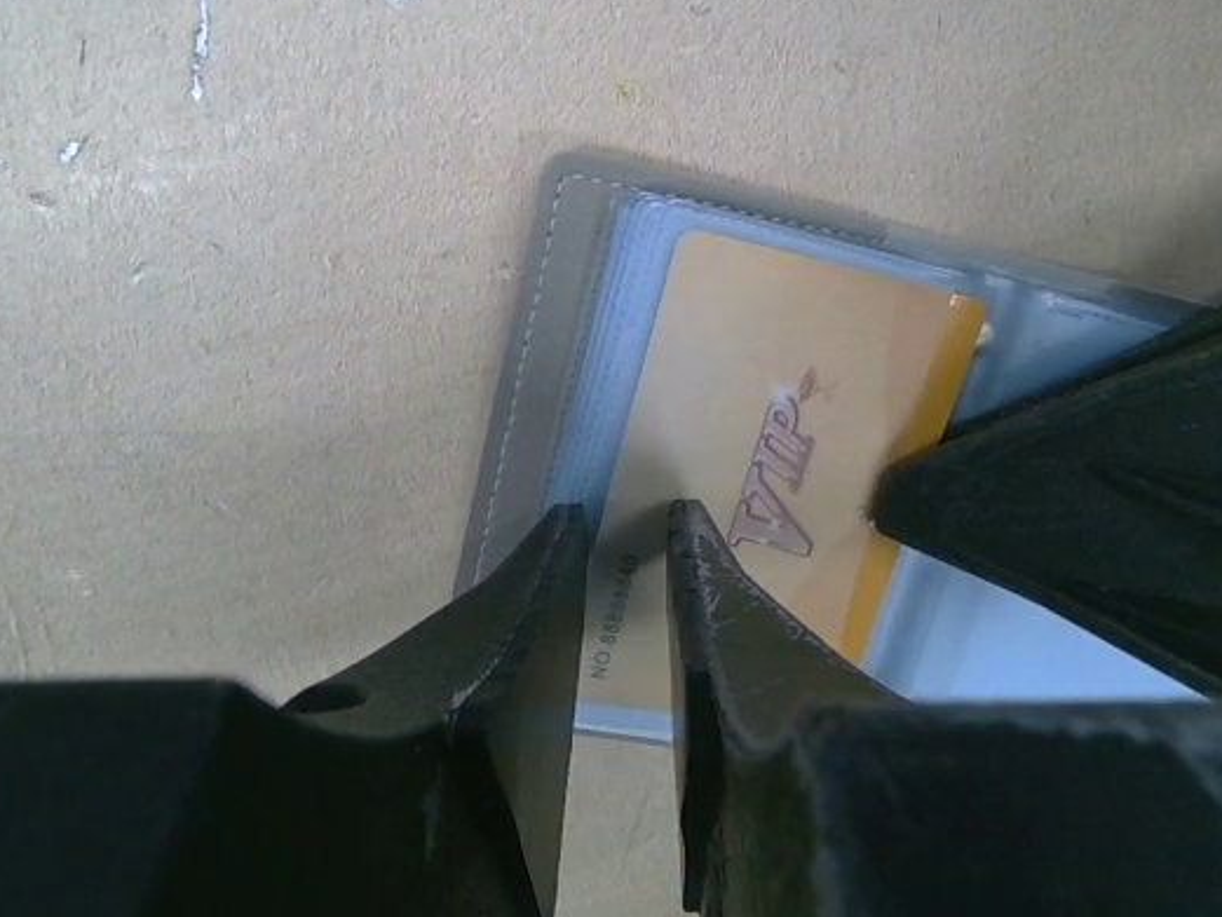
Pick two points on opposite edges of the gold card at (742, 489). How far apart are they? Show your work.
Actual size ≈ 4.5 cm
Endpoints: (620, 457), (869, 524)
Size in the image = √((869 − 620)² + (524 − 457)²) = 258 px
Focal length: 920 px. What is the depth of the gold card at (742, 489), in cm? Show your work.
Depth = focal length × actual size ÷ size in the image = 920 × 4.5 ÷ 258 = 16.0 cm
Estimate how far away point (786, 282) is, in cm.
14.9
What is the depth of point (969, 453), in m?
0.15
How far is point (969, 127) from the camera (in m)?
0.15
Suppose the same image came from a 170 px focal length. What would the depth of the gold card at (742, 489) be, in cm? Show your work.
Depth = focal length × actual size ÷ size in the image = 170 × 4.5 ÷ 258 = 3.0 cm
